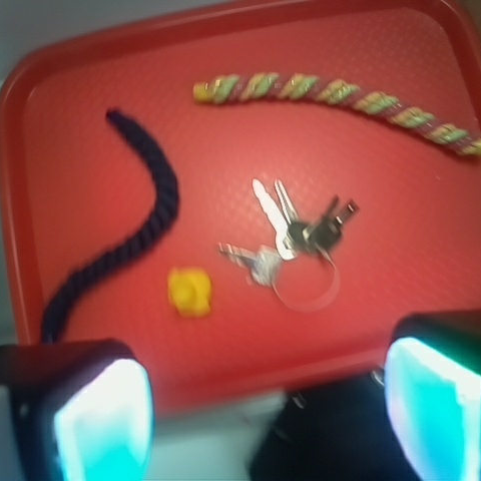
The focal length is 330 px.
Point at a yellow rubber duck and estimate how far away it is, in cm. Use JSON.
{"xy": [188, 285], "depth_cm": 22.6}
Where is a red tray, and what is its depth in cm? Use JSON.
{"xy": [444, 234], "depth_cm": 25.0}
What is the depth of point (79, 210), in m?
0.248
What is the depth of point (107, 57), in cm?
25.8
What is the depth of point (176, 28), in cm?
25.4
